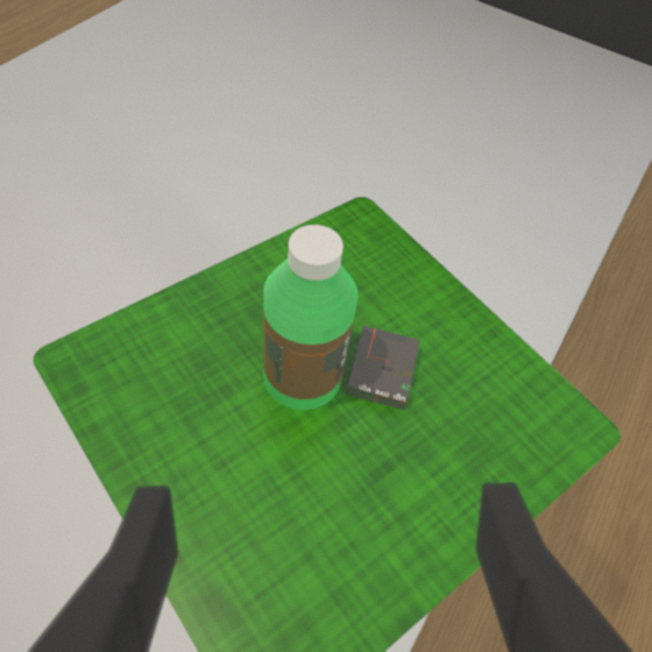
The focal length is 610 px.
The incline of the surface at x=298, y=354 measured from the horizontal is 90 deg.
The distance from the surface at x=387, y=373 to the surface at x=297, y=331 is 4 inches.
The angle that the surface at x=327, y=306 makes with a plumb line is 30 deg.
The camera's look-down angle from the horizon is 54 deg.
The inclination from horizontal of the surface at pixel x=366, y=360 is 0 deg.
